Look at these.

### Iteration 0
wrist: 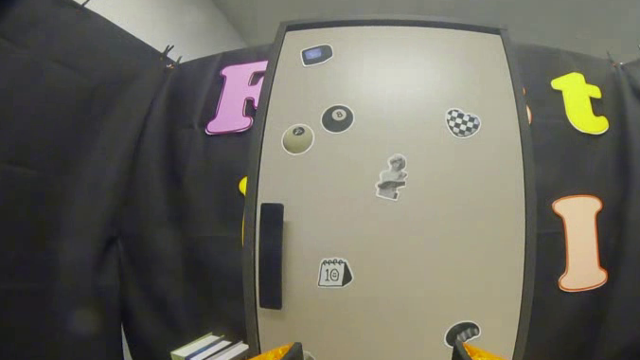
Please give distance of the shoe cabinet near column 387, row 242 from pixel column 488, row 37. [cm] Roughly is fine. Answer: It comes to 40 cm.
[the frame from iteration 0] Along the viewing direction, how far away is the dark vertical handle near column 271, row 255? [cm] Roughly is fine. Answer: 38 cm from the camera.
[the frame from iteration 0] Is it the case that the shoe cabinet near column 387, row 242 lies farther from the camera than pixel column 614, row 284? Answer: No.

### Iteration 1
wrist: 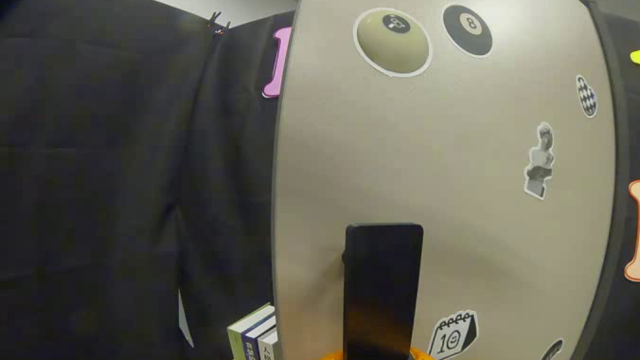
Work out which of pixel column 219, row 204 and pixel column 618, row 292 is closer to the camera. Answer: The closer one is pixel column 618, row 292.
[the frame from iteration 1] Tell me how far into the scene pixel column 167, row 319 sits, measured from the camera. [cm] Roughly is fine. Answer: The camera is 82 cm from pixel column 167, row 319.
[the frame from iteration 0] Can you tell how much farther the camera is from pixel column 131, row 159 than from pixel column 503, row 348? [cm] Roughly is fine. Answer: Around 70 cm, I think.

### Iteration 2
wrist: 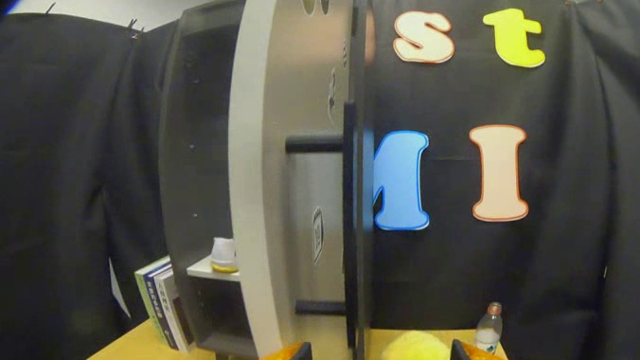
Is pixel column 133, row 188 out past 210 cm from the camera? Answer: No.
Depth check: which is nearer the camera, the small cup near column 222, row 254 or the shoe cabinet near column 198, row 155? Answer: The small cup, it seems.

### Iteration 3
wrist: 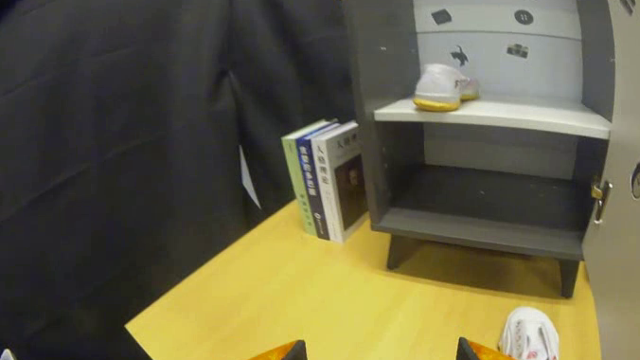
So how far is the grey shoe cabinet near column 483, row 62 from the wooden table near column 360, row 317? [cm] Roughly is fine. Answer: They're about 59 cm apart.

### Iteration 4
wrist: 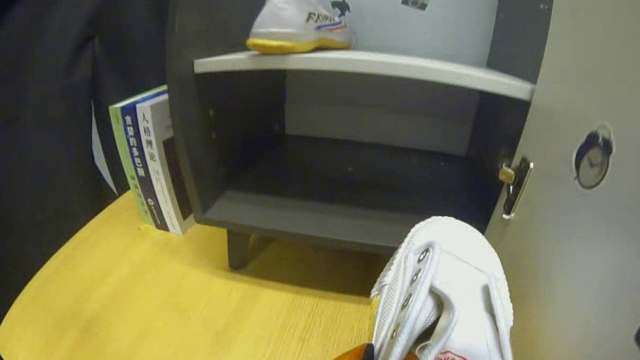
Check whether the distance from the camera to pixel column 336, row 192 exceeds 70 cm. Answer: No.
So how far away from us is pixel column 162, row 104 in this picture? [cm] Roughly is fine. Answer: It's about 40 cm away.
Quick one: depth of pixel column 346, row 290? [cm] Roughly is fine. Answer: Close to 39 cm.
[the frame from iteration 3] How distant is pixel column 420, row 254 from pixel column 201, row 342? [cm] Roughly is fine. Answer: Straight line: 45 cm.
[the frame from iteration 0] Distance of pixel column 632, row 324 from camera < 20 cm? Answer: No.
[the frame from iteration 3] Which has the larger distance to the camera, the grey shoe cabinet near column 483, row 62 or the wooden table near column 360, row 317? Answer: The grey shoe cabinet is the farther one.
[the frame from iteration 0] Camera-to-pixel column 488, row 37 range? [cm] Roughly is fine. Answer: Around 39 cm.
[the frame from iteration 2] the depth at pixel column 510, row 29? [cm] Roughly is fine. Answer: Close to 70 cm.
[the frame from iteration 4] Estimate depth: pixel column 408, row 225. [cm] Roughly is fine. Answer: That's 33 cm.
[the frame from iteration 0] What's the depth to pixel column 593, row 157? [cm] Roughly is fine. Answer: 69 cm from the camera.
